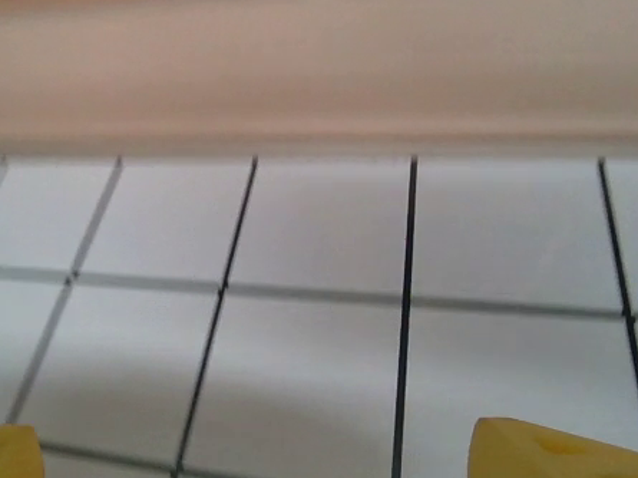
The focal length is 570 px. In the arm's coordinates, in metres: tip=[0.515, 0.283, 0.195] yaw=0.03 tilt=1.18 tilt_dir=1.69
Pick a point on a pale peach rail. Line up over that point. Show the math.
Pale peach rail: at (241, 66)
Going straight down, the gripper lands: below the picture
Error right in the picture ≈ -0.026 m
Error up in the picture ≈ 0.282 m
Picture right, in the arm's axes = (cos(yaw), sin(yaw)) = (cos(0.03), sin(0.03)) = (1.000, 0.030)
Picture up, in the arm's axes = (-sin(yaw), cos(yaw)) = (-0.030, 1.000)
Move = error right × picture right + error up × picture up = -0.026 × (1.000, 0.030) + 0.282 × (-0.030, 1.000) = (-0.034, 0.281) m
New position = tip + move = (0.515, 0.283) + (-0.034, 0.281) = (0.481, 0.564) m
Distance to move = √((-0.034)² + 0.281²) = 0.283 m
Lined up to begin with (within 0.02 m)? 0.283 ≥ 0.02, so no
